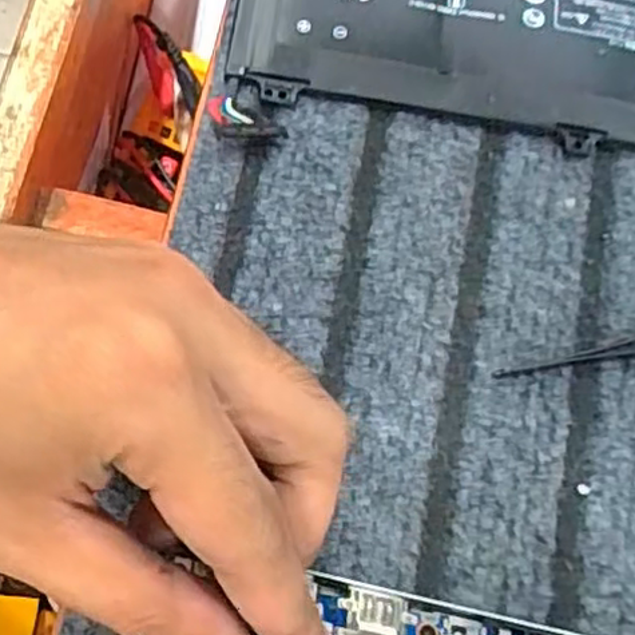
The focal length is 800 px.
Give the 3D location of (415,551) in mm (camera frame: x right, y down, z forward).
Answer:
(24, 63, 228)

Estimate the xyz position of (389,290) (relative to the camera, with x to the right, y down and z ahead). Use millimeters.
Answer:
(19, -8, 250)

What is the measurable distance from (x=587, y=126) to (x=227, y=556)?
0.627ft

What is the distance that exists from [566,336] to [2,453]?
0.176 meters

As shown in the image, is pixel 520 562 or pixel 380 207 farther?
pixel 380 207

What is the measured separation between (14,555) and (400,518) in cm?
11.3

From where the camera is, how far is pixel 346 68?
0.866 feet

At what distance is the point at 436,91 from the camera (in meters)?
0.270

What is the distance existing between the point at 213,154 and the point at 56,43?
6.6cm

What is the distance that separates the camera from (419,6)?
27.7 cm

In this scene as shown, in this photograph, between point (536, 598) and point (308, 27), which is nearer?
point (536, 598)

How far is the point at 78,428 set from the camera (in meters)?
0.136

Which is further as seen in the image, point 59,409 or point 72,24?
point 72,24

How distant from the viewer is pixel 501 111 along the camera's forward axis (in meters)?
0.275

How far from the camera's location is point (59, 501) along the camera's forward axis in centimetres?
15.1

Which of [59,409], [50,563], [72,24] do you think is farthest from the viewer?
[72,24]

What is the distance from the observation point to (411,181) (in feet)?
0.866

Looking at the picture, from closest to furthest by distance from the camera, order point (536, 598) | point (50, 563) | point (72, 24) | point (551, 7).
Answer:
point (50, 563), point (536, 598), point (72, 24), point (551, 7)

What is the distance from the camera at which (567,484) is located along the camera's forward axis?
24.4 cm

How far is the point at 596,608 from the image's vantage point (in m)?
0.236

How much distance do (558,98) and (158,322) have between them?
0.186 meters

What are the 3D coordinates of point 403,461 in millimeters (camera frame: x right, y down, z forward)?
(21, 40, 235)

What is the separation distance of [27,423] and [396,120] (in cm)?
17.2
